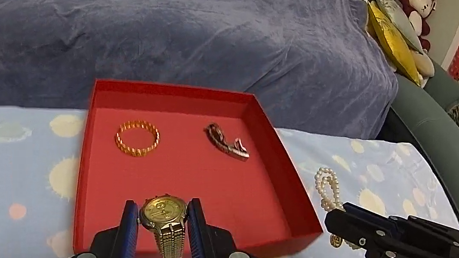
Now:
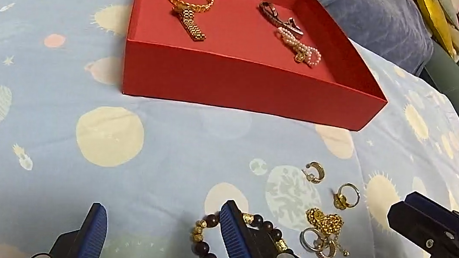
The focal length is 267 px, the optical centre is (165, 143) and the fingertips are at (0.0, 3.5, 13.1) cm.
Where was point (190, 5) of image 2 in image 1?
[136, 151]
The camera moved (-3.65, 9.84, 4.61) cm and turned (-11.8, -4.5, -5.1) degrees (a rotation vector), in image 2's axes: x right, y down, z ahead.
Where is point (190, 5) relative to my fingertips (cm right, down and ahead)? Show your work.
Match in image 1: (136, 151)
Lens distortion: too large to triangulate
Depth ≈ 27.5 cm
Right of the camera ≈ 2.9 cm
Down from the camera ≈ -15.7 cm
From the fingertips = (right, down, depth) − fingertips = (2.9, -15.7, 27.5) − (0.0, 3.5, 13.1) = (2.9, -19.2, 14.4) cm
Between the fingers? no
